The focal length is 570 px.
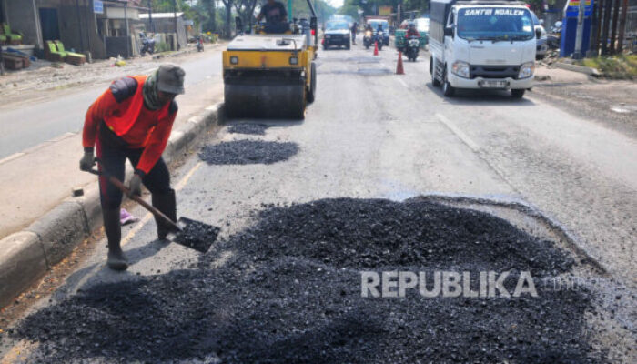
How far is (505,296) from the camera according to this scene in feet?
12.4

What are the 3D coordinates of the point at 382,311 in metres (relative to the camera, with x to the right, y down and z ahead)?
(0.40, 0.81, 3.54)

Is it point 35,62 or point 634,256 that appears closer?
point 634,256

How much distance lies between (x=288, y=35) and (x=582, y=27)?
15.9m

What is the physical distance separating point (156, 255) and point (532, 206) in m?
3.71

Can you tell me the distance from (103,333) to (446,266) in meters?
2.42

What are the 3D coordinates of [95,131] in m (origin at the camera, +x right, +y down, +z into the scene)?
(-1.71, -0.39, 4.36)

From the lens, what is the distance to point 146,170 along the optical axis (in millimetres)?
4480

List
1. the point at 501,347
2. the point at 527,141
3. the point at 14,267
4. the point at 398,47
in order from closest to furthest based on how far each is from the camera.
the point at 501,347 < the point at 14,267 < the point at 527,141 < the point at 398,47

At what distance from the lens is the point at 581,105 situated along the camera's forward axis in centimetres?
1327

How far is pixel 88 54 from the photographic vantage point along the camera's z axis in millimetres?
30047

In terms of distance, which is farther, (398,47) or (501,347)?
(398,47)

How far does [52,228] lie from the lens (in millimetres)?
4613

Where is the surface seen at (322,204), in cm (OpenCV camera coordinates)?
(4, 22, 557)

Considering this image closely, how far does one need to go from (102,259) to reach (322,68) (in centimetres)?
2015

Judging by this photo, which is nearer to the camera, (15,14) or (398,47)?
(15,14)

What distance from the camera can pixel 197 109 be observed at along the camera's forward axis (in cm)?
1170

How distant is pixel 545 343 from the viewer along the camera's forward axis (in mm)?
3199

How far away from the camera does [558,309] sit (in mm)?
3607

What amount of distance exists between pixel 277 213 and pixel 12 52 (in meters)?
24.0

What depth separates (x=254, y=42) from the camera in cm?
1128

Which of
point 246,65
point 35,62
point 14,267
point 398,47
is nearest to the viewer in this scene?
point 14,267

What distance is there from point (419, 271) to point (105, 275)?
237 cm
